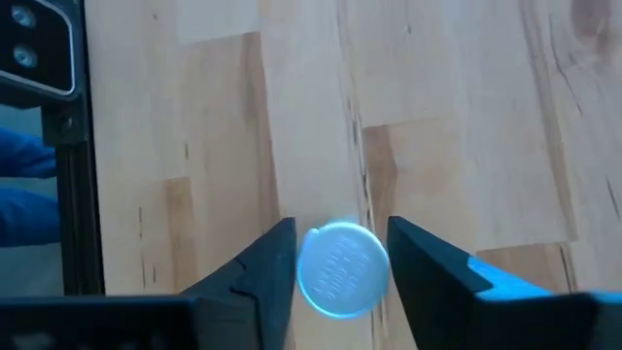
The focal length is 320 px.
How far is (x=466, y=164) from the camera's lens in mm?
144

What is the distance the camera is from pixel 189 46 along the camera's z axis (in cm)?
16.1

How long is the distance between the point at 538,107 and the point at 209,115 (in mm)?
156

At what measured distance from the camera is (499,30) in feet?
0.481

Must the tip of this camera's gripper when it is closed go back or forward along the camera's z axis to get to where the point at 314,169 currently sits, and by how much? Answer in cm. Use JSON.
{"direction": "forward", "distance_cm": 4.2}

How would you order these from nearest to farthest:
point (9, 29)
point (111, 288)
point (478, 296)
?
1. point (478, 296)
2. point (9, 29)
3. point (111, 288)

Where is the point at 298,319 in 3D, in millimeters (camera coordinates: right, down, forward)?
(-9, 67, 147)

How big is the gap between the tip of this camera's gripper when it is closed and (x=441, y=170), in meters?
0.063

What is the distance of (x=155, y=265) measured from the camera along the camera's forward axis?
0.156 metres

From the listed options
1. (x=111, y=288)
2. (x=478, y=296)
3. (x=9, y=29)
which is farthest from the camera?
(x=111, y=288)

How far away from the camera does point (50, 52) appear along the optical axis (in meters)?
0.143

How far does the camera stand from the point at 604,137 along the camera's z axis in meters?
0.139

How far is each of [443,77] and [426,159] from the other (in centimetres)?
4.0

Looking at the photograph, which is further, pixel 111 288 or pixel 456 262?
pixel 111 288

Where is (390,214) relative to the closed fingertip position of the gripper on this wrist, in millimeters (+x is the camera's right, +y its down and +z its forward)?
(23, -1, 37)

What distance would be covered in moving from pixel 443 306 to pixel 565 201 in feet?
0.357

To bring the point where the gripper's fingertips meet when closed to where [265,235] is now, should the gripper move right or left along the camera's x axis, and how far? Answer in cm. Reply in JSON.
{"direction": "left", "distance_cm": 2.5}

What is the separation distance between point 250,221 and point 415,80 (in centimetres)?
10.4

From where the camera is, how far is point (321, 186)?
15.0cm

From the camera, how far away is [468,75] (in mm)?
147

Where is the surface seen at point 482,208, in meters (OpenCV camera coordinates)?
(0.075, 0.015, 0.142)

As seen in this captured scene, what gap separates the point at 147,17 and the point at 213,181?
0.095 meters

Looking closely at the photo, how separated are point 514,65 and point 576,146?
0.046 meters

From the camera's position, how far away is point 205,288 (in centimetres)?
6.0

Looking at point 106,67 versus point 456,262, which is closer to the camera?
point 456,262

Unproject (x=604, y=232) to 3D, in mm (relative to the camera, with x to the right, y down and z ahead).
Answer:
(126, 25, 137)

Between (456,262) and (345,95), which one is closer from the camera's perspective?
(456,262)
